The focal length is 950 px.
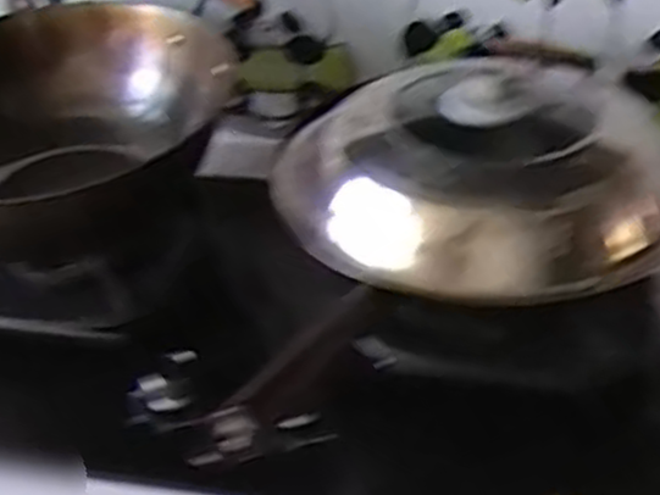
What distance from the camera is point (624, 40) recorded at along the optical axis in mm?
985

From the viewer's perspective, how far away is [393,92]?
0.793 meters

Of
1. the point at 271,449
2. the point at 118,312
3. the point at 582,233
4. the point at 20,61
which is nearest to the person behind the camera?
the point at 582,233

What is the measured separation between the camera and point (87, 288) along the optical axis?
866mm

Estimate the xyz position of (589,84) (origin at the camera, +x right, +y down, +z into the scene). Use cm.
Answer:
(24.0, -15.1, 89.2)

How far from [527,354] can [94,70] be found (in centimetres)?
56.4

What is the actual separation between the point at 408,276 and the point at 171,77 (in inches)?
17.06

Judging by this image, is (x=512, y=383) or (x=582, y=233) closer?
(x=582, y=233)

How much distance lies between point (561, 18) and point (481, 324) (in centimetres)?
37.7

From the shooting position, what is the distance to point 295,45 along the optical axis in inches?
42.17

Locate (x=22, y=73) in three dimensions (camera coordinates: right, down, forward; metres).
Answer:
(-0.338, -0.191, 1.030)

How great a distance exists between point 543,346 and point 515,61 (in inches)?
10.74

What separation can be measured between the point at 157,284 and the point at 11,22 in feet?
1.172

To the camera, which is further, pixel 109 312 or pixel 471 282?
pixel 109 312

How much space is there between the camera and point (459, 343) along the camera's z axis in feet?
2.616

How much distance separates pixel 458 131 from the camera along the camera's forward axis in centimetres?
72.4

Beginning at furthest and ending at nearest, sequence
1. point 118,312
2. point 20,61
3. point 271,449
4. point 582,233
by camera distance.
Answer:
point 20,61
point 118,312
point 271,449
point 582,233

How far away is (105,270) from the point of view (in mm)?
894

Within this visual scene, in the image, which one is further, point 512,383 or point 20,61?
point 20,61

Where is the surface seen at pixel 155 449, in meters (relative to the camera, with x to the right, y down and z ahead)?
(-0.149, 0.173, 0.813)

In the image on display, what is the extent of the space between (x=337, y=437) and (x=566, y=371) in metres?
0.195

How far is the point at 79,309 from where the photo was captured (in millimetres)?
861

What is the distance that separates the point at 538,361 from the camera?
0.793 meters
